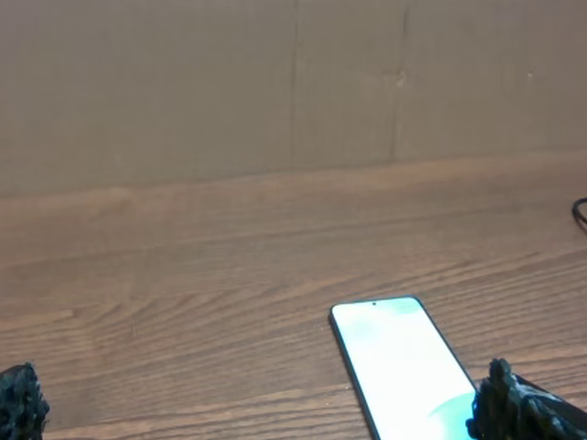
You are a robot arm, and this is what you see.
| camera range to the spot at <60, 119> | 544 millimeters |
| more distant of the spot at <43, 79> / the spot at <567, 300> | the spot at <43, 79> |
| 3D dist the spot at <60, 119> to the spot at <318, 350> | 424 millimeters |
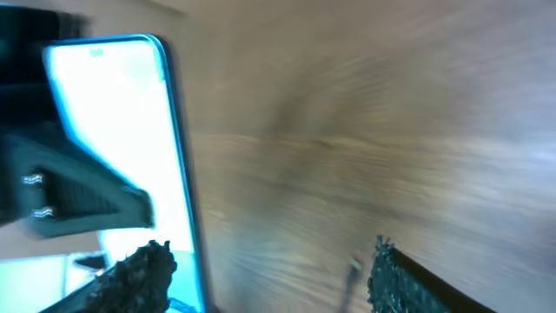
| camera range to the spot at <360, 39> | 316 millimeters |
| more distant of the spot at <502, 267> / the spot at <375, 34> | the spot at <375, 34> |
| 3D dist the spot at <502, 267> to the spot at <98, 161> | 276 millimeters |
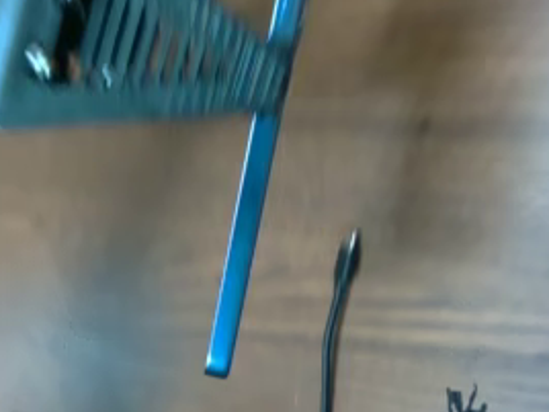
| camera range to the spot at <105, 234> | 508 millimeters |
| more distant of the spot at <386, 273> / the spot at <212, 300> | the spot at <212, 300> |
| 3D dist the spot at <377, 44> to the spot at <105, 234> | 264 millimeters |
